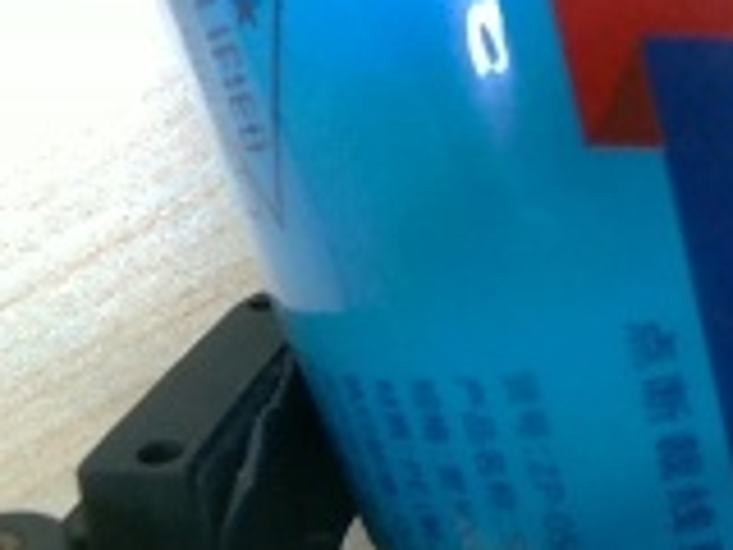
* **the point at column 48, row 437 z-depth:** 11.4 cm
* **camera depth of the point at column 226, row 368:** 8.2 cm
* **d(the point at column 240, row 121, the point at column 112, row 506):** 2.7 cm
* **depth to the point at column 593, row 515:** 6.3 cm
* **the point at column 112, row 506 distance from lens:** 7.1 cm
